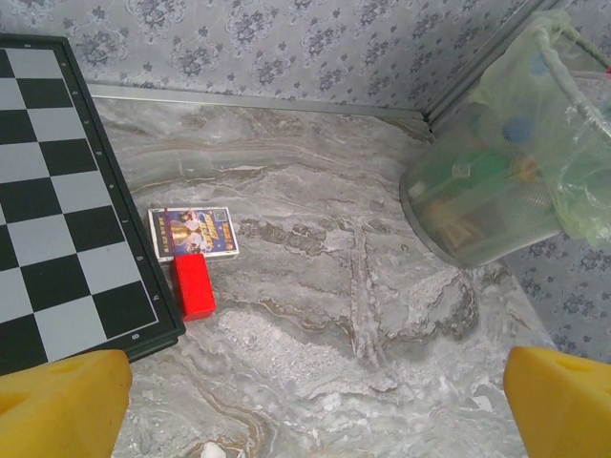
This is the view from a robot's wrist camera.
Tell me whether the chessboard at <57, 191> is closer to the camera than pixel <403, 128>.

Yes

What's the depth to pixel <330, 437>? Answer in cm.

38.1 cm

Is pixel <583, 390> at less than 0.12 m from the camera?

Yes

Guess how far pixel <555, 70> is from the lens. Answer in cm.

37.1 cm

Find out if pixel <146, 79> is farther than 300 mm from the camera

Yes

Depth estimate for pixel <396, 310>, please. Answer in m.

0.503 m

